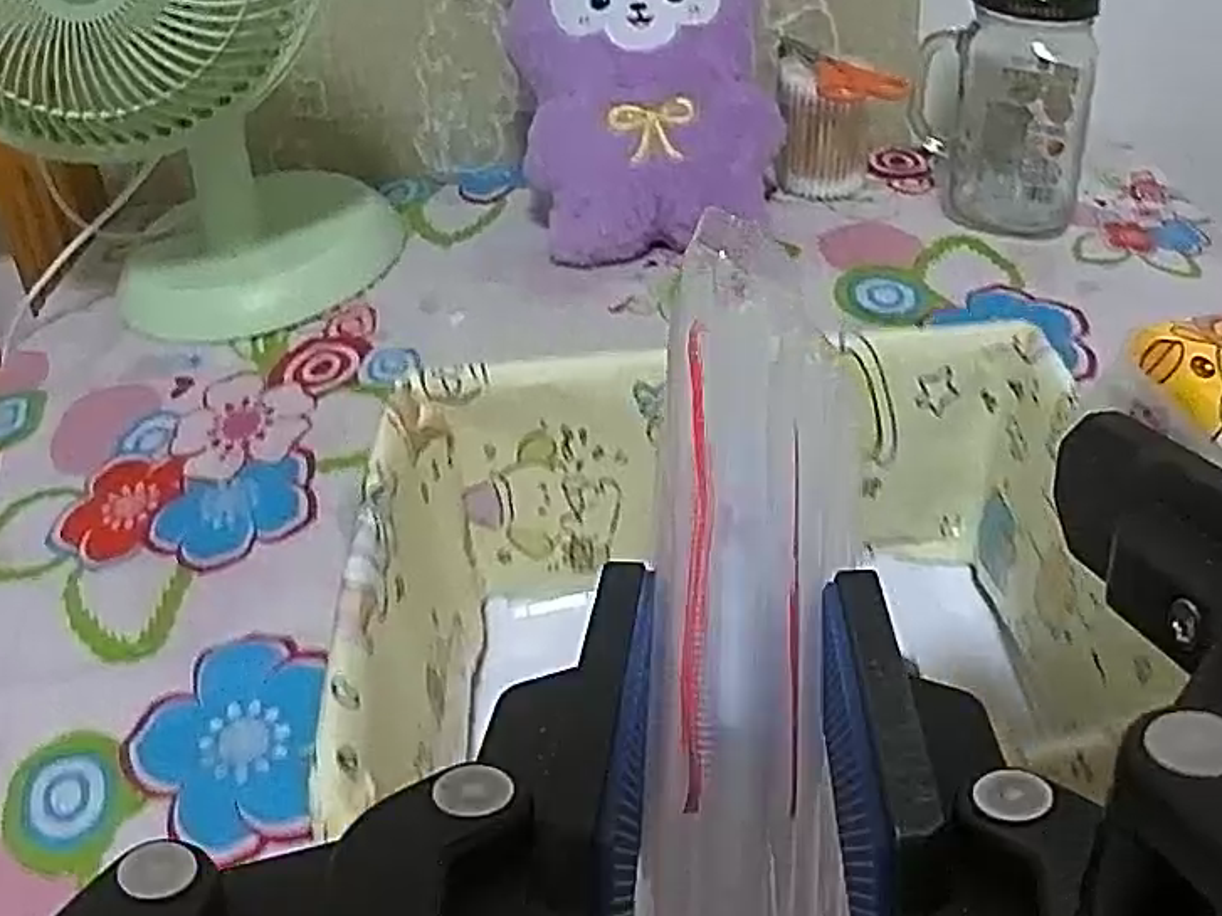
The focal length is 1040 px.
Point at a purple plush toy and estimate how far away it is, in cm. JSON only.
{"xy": [636, 69], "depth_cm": 52.4}
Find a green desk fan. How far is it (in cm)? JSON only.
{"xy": [121, 10], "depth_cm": 36.0}
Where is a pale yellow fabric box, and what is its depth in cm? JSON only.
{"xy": [417, 548], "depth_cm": 26.7}
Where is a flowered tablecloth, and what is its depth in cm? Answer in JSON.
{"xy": [180, 498], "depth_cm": 38.9}
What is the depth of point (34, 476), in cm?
39.6
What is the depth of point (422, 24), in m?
0.610
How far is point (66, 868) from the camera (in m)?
0.240
